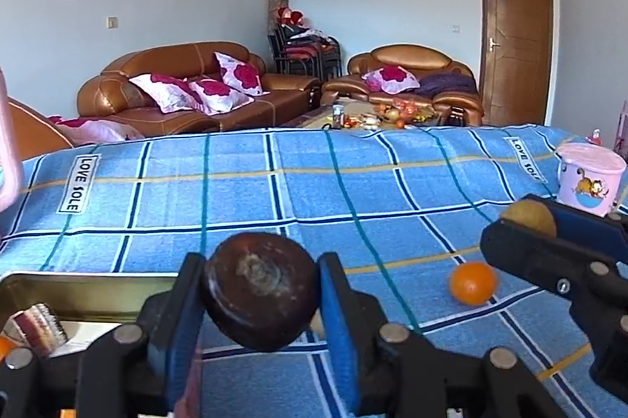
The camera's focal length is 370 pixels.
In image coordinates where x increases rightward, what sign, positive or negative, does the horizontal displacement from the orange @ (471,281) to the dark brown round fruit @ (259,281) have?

Negative

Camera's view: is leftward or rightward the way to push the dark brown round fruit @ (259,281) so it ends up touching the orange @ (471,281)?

Rightward

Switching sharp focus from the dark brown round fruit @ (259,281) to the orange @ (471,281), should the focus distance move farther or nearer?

Farther

